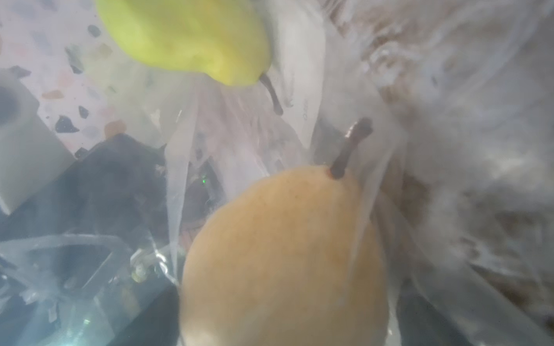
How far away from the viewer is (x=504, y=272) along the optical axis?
0.06 m

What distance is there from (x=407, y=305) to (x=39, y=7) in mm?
704

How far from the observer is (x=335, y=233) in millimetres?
83

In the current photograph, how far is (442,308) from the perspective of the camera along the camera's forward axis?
8.6cm

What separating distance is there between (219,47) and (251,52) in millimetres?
15

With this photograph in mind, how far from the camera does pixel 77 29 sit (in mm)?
520

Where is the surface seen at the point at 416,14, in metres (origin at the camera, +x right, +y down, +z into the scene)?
(0.035, -0.037, 0.061)

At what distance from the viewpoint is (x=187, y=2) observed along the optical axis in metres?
0.11

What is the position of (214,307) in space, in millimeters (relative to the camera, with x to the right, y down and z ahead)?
(-17, 35, 77)

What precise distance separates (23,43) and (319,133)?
660mm

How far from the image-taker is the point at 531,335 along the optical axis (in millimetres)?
64

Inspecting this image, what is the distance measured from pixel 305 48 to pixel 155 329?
10.6cm

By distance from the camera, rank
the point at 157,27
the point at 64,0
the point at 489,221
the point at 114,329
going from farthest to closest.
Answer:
the point at 64,0 > the point at 114,329 > the point at 157,27 > the point at 489,221

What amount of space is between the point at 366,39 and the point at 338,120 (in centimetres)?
3.2

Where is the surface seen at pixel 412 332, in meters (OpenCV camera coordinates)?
(0.044, 0.047, 0.086)

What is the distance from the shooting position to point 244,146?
0.772ft

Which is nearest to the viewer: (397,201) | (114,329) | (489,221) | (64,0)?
(489,221)

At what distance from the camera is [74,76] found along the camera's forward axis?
0.56 metres

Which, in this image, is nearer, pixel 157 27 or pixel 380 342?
pixel 380 342

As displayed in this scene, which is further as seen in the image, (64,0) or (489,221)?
(64,0)

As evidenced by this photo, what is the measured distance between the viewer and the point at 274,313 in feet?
0.24

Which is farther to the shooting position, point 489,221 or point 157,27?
point 157,27

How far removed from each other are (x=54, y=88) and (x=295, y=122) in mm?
642
